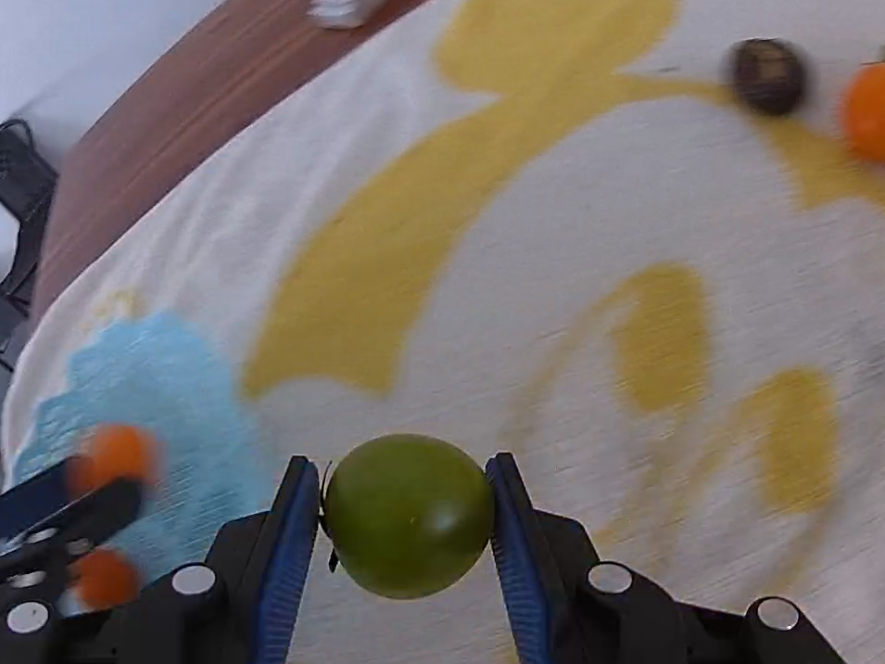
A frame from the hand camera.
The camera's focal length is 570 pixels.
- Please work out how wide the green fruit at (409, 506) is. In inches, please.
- 1.3 in.
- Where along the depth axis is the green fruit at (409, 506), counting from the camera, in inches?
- 4.0 in.
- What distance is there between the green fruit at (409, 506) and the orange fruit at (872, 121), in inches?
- 8.2 in.
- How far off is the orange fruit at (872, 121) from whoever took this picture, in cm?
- 14.6 cm.
